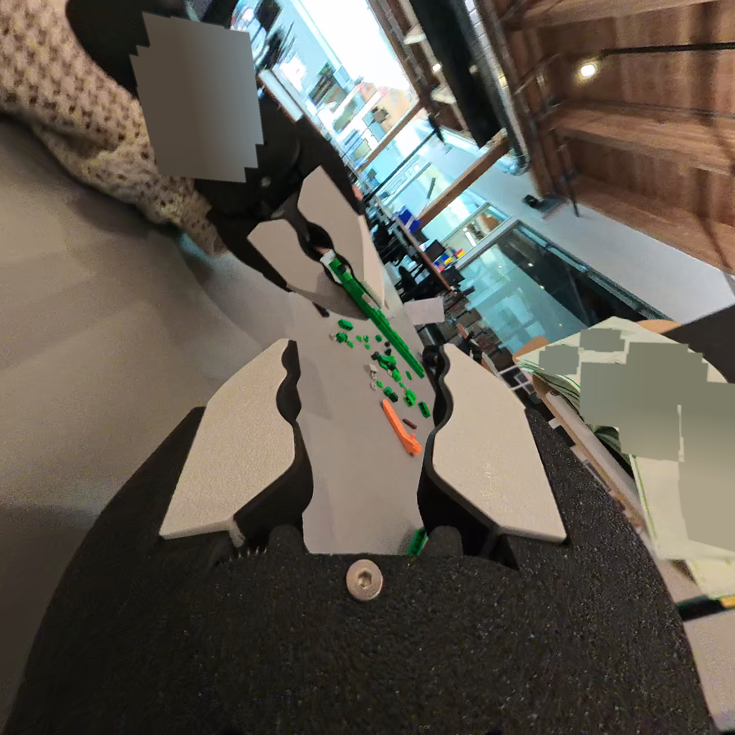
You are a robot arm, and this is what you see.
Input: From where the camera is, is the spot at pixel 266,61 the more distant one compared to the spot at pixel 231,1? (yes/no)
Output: Yes
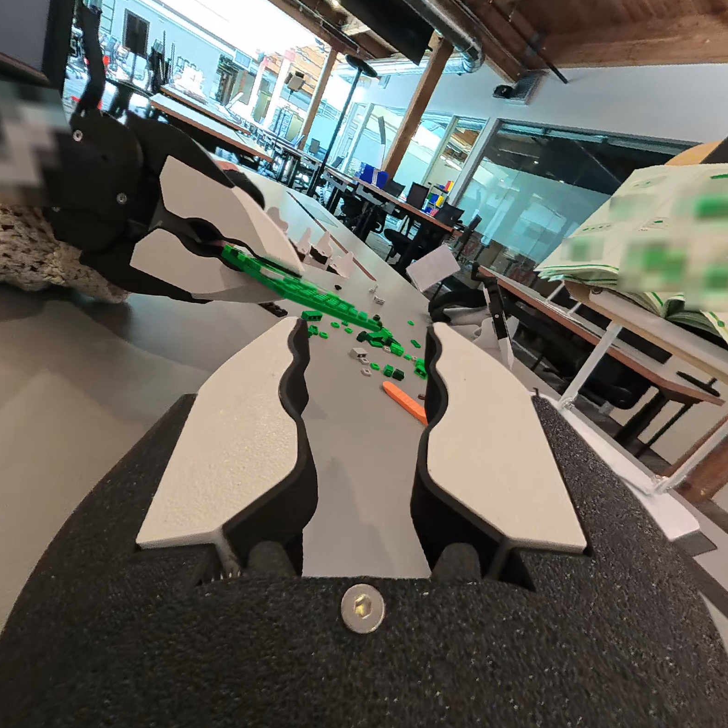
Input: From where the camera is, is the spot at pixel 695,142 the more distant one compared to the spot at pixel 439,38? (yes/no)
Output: No
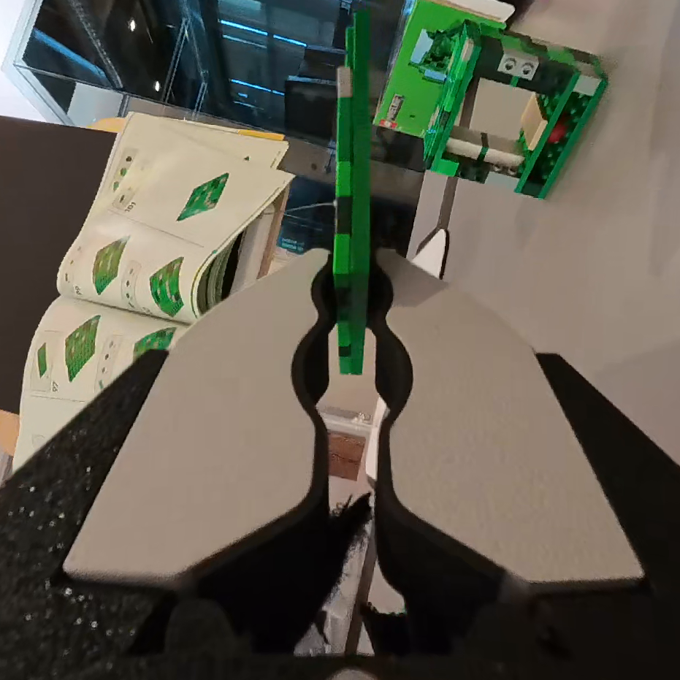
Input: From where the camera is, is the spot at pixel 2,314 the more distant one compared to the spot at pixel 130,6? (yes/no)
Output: No
